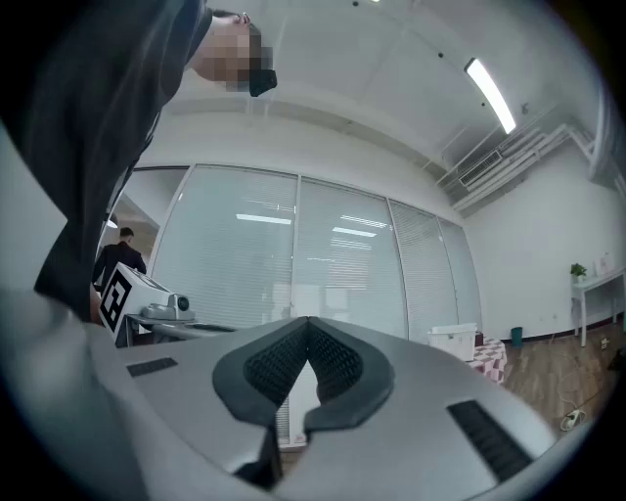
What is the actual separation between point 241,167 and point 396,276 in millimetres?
1991

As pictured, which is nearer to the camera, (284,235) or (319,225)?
(284,235)

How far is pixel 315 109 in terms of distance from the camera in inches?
71.19

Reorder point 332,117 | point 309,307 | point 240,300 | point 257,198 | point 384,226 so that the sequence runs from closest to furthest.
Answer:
point 240,300
point 309,307
point 257,198
point 384,226
point 332,117

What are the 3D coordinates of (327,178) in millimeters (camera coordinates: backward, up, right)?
(-1608, 772, 178)

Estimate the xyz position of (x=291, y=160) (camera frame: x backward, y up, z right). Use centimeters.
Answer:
(-160.4, 100.3, -23.3)

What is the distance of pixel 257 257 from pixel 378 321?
1.208 metres

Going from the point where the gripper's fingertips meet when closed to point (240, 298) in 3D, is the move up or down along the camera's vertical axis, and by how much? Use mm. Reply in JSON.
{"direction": "down", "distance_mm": 316}

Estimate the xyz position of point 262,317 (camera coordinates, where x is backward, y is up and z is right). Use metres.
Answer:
(-0.946, -0.500, -0.342)

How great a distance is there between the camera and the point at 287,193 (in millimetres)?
1376

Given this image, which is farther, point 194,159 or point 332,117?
point 332,117

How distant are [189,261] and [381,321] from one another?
67.13 inches

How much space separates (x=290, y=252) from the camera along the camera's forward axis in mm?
1184

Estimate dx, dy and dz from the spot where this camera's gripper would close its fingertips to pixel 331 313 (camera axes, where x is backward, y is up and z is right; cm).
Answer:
(-101.6, -49.2, 16.3)

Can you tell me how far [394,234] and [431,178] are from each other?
8.036 ft

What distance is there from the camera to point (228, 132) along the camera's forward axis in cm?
150.3

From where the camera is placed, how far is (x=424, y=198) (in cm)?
234.3

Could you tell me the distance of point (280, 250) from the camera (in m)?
1.157

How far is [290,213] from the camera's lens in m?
1.312

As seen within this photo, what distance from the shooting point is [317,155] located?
179.8 cm

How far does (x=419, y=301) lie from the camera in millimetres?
1469

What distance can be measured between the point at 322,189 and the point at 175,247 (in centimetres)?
146.5

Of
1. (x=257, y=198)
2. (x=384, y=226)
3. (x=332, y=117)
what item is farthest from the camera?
(x=332, y=117)

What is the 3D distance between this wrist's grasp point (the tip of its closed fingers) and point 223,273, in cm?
106.2

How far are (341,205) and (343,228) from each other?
27.4 centimetres

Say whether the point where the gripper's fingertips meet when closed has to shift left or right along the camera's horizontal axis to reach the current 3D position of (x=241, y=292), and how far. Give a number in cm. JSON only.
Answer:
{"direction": "left", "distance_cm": 48.8}

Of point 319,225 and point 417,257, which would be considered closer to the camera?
point 319,225
